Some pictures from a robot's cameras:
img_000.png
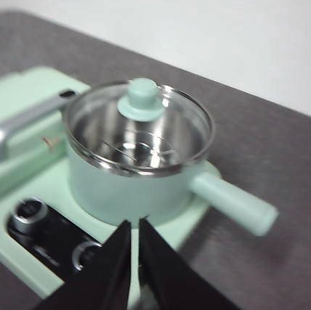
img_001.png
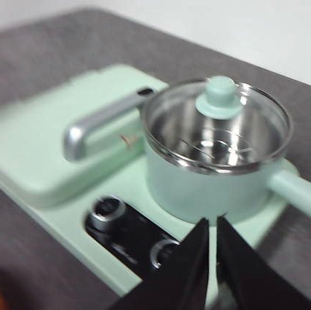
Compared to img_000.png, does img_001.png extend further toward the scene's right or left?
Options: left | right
left
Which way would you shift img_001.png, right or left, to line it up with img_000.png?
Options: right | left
left
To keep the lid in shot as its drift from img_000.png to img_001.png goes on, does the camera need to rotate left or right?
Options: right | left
right
